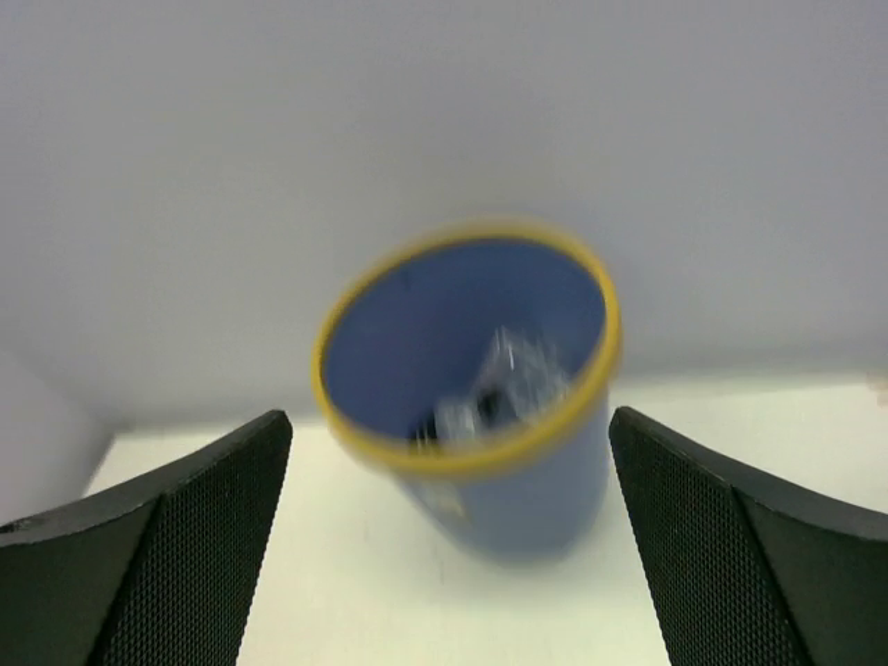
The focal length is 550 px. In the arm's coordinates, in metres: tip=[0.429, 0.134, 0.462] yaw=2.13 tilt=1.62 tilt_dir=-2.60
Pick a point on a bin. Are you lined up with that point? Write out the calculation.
Bin: pixel (534, 491)
Where the gripper would land if lowered straight down: below the image
Gap right in the image ≈ -0.012 m
Gap up in the image ≈ 0.114 m
Image right, in the arm's axes = (cos(yaw), sin(yaw)) = (cos(2.13), sin(2.13)) = (-0.531, 0.848)
Image up, in the arm's axes = (-sin(yaw), cos(yaw)) = (-0.848, -0.531)
Move = gap right · image right + gap up · image up = -0.012 · (-0.531, 0.848) + 0.114 · (-0.848, -0.531) = (-0.090, -0.071) m
New position = tip + move = (0.429, 0.134) + (-0.090, -0.071) = (0.339, 0.063) m
Length of the move = √((-0.090)² + (-0.071)²) = 0.115 m
Lined up (within 0.02 m)? 0.115 ≥ 0.02, so no
